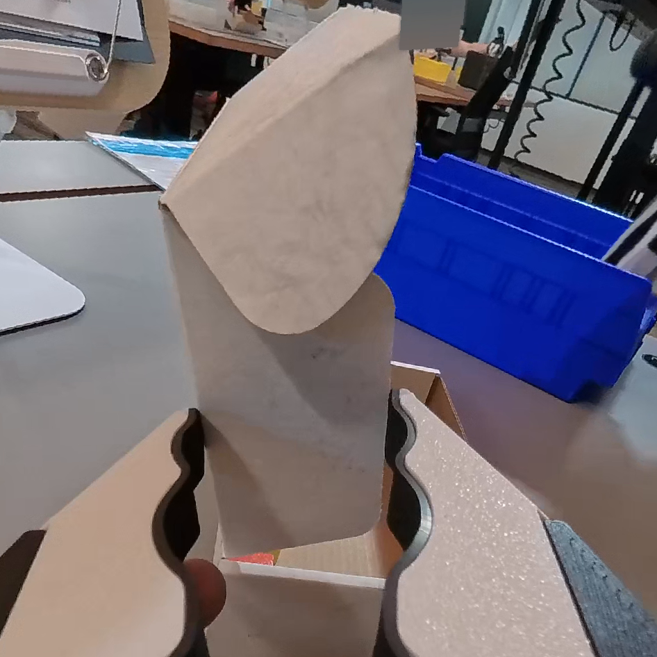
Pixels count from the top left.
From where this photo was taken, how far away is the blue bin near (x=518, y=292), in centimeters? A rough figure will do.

Around 44 cm.

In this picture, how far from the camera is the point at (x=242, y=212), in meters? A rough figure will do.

Close to 0.11 m.

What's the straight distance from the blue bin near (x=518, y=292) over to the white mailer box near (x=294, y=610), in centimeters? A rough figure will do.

Just about 33 cm.

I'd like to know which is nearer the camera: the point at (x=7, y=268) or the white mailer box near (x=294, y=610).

The white mailer box near (x=294, y=610) is closer.

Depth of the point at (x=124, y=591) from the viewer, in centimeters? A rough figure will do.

Somewhere near 7 cm.

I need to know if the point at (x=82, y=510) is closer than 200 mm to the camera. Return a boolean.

True

